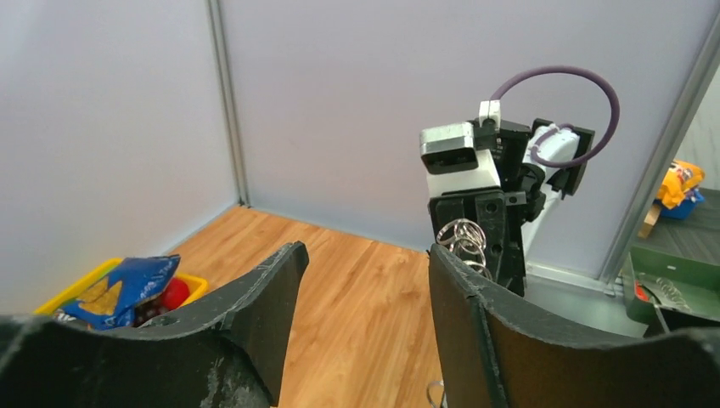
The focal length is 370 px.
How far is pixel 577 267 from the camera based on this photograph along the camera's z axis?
87.5 centimetres

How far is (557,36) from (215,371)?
0.803 meters

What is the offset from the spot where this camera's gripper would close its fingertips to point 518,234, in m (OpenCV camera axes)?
(0.128, 0.005, 0.157)

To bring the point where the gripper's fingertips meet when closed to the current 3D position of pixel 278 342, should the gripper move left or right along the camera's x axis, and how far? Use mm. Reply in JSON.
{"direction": "left", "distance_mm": 26}

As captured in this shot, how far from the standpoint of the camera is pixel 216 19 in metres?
0.907

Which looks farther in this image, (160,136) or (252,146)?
(252,146)

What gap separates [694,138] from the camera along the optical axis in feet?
10.368

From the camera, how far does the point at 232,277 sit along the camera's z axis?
837 mm

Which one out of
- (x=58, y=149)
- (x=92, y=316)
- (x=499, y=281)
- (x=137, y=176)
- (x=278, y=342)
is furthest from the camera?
(x=137, y=176)

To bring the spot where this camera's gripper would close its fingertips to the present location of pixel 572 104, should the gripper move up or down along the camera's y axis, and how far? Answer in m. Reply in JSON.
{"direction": "up", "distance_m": 0.220}

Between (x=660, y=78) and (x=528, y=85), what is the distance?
0.716 ft

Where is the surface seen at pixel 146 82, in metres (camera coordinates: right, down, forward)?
(-0.476, -0.269, 0.786)

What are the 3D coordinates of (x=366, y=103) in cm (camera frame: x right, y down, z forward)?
(-0.1, -25.1, 88.4)

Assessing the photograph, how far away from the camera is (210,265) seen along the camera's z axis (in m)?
0.867

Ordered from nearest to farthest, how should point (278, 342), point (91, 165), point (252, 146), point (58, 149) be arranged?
point (278, 342) → point (58, 149) → point (91, 165) → point (252, 146)

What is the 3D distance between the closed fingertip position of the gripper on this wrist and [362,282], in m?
0.703

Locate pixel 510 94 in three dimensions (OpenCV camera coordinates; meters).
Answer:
(0.297, -0.232, 0.752)

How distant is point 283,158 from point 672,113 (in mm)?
886

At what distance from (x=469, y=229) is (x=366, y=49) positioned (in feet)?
2.173

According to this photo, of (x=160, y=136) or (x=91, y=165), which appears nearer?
(x=91, y=165)

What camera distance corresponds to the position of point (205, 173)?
39.47 inches

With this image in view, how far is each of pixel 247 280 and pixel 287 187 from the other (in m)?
1.012

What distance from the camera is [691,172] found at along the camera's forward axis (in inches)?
107.83

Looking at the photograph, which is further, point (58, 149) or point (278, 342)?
point (58, 149)

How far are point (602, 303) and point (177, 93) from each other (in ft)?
3.548

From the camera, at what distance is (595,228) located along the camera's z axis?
815 mm

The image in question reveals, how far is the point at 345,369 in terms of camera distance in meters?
0.640
